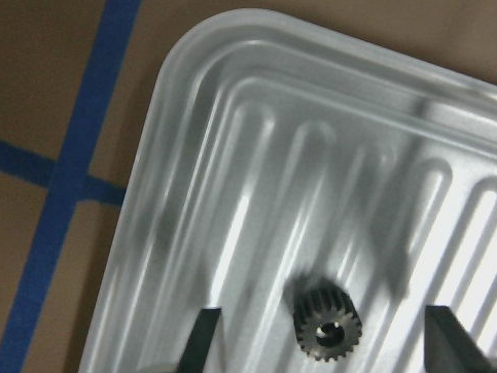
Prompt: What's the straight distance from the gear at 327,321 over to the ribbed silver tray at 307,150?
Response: 2.2 inches.

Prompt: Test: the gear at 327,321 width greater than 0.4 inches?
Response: Yes.

